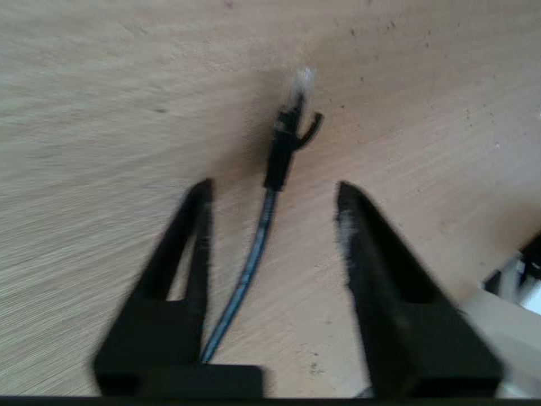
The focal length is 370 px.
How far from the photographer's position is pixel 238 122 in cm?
14.2

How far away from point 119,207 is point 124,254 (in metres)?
0.019

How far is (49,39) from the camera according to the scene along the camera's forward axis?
0.093 metres

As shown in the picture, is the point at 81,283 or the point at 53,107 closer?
the point at 53,107

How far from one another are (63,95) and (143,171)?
0.117 ft

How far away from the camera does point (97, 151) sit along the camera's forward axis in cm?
11.4

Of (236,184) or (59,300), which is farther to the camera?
(236,184)

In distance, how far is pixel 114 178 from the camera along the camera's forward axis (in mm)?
121

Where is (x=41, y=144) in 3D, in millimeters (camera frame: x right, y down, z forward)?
(-68, -18, 103)

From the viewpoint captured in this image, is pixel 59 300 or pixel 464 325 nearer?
pixel 464 325

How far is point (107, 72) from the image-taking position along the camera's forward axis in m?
0.105

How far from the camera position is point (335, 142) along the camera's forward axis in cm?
18.0

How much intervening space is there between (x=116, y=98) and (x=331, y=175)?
0.371 feet

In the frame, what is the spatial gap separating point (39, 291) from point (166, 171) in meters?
0.060

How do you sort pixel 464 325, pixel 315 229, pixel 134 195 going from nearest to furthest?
pixel 464 325, pixel 134 195, pixel 315 229

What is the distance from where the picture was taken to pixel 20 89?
0.095 meters

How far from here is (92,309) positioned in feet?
0.434

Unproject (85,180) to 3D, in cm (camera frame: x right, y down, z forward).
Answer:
(-6.1, -0.7, 11.5)

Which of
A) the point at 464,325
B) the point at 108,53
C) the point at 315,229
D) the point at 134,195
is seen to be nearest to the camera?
the point at 464,325

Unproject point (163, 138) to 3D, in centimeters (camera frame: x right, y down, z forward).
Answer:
(-3.8, -2.3, 12.6)

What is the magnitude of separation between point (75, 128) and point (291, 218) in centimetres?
10.9

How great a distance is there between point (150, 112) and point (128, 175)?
0.023 metres

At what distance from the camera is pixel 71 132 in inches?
4.19
